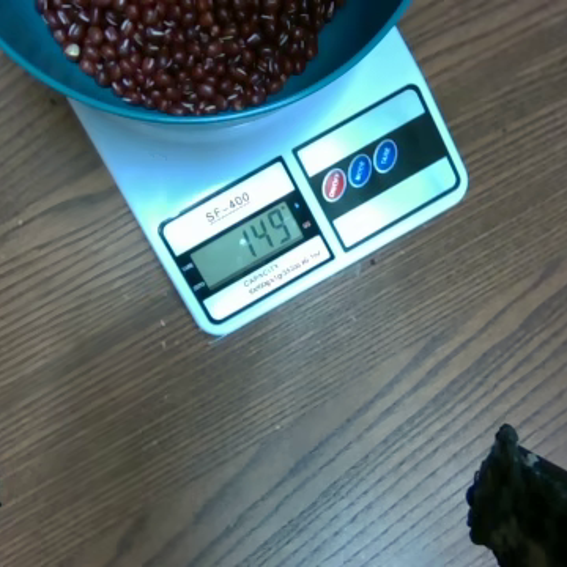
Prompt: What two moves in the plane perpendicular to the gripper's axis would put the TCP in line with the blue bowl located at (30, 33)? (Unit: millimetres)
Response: Go 79 mm left and 73 mm up.

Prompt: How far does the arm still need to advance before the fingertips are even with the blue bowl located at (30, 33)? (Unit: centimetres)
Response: Still 14.1 cm.

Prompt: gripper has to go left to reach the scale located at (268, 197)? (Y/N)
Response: N

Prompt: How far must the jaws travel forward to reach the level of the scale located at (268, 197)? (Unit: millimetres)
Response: Approx. 164 mm.

